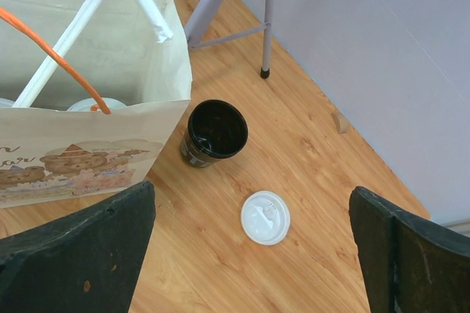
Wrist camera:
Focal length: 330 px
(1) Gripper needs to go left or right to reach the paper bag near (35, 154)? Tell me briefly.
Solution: Looks like left.
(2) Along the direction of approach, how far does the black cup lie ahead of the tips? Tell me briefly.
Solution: 27.6 cm in the pointing direction.
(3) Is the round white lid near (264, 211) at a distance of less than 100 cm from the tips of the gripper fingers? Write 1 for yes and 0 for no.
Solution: 1
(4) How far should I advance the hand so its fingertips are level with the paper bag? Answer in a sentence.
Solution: That'd be 9.3 cm.
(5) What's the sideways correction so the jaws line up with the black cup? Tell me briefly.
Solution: 7.7 cm left, more or less.
